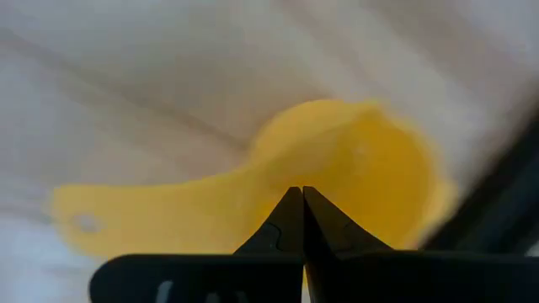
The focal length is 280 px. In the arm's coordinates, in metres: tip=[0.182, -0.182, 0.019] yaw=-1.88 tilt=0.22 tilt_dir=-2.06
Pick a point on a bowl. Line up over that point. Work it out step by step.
Bowl: pixel (278, 172)
Where the gripper would land: (275, 159)
Error right in the image ≈ 0.001 m
Error up in the image ≈ -0.008 m
Image right, in the arm's axes = (cos(yaw), sin(yaw)) = (cos(-1.88), sin(-1.88)) = (-0.304, -0.953)
Image up, in the arm's axes = (-sin(yaw), cos(yaw)) = (0.953, -0.304)
Move = error right · image right + error up · image up = 0.001 · (-0.304, -0.953) + (-0.008) · (0.953, -0.304) = (-0.008, 0.001) m
Goal = tip + move = (0.182, -0.182) + (-0.008, 0.001) = (0.174, -0.181) m
Distance to move = √((-0.008)² + 0.001²) = 0.008 m
Lined up already (within 0.02 m)? 0.008 < 0.02, so yes
